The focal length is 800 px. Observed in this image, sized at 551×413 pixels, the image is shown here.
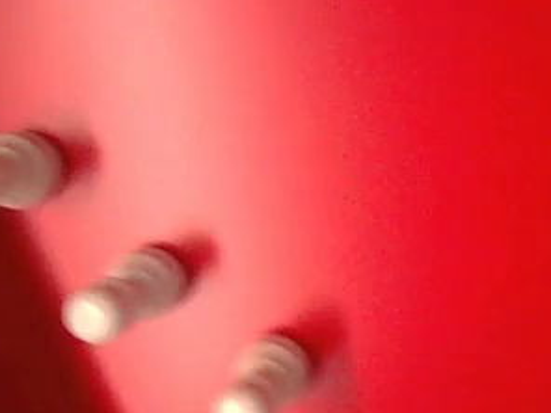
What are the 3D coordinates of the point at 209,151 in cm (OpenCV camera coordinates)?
(-1.3, -1.1, 17.5)

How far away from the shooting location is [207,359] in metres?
0.185

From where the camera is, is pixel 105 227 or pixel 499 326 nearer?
pixel 499 326

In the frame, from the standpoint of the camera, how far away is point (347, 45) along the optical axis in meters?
0.163

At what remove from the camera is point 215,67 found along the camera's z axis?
17.2 centimetres

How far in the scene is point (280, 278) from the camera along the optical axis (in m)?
0.176

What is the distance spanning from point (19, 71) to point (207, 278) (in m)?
0.057

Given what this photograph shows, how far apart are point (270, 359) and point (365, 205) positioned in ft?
0.124

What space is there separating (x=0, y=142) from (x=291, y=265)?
0.204 ft

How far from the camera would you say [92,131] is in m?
0.182

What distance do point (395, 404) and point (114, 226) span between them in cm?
7.2

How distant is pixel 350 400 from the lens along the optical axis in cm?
17.7

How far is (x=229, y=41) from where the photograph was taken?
0.558 ft

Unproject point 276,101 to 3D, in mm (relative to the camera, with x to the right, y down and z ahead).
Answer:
(1, -21, 170)

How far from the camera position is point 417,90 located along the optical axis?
161mm

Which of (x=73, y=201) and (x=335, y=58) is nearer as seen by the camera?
(x=335, y=58)

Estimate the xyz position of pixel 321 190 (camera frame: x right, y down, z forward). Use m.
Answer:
(0.010, -0.003, 0.170)

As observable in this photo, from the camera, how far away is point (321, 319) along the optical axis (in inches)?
6.91

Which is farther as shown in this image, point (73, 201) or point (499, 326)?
point (73, 201)

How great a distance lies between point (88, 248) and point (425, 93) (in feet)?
0.265

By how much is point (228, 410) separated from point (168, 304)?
3.0 centimetres
